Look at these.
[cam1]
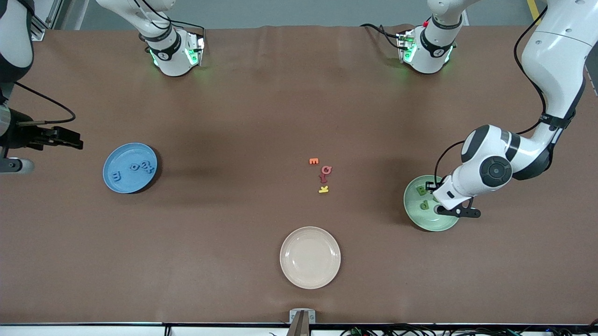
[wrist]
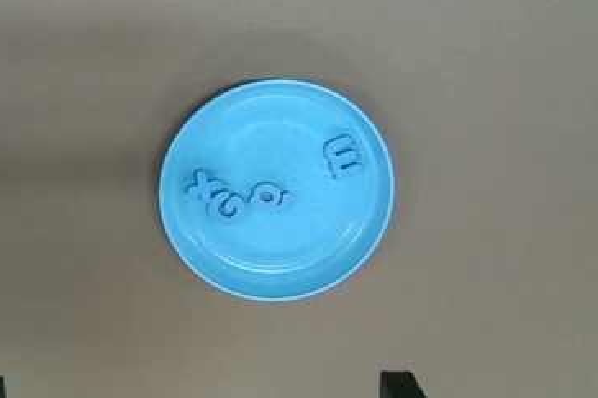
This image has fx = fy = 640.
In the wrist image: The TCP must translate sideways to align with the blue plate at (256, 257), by 1.3 inches to the right.
